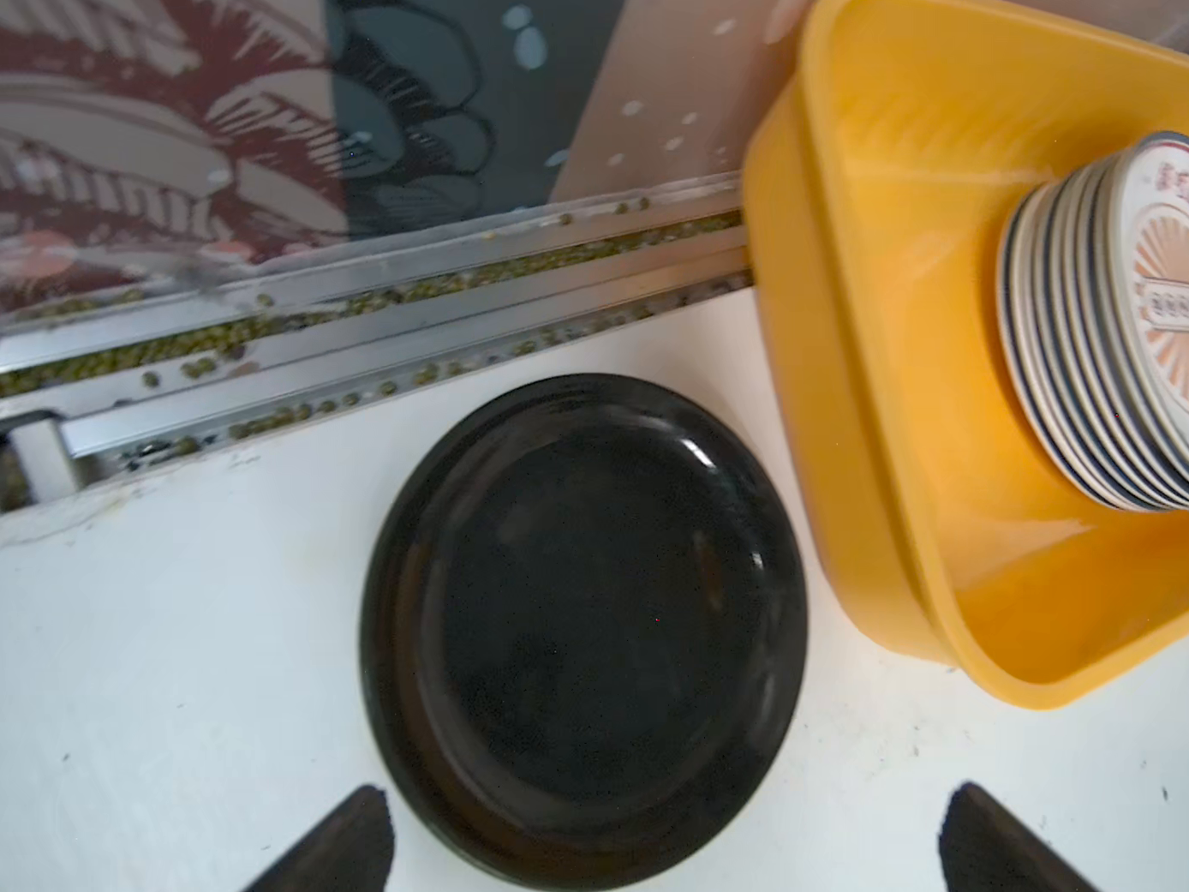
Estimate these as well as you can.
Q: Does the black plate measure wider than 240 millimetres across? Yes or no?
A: No
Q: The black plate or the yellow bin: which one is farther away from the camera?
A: Probably the yellow bin.
